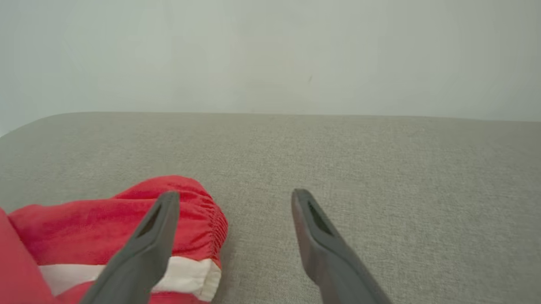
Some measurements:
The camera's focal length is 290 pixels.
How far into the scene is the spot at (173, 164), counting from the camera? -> Approximately 30.1 cm.
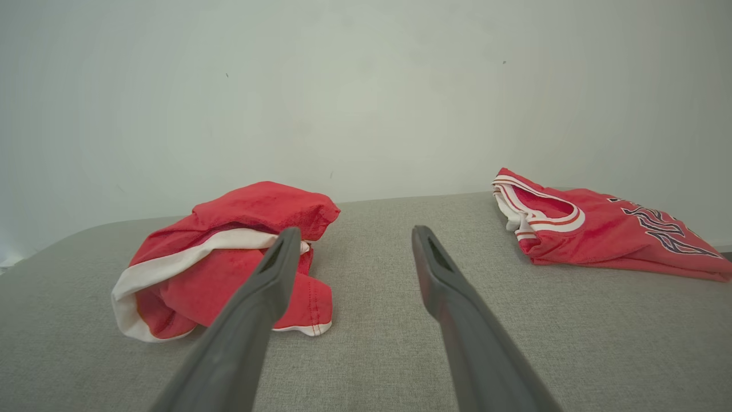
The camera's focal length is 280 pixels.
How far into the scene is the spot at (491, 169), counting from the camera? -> Approximately 64.1 cm.
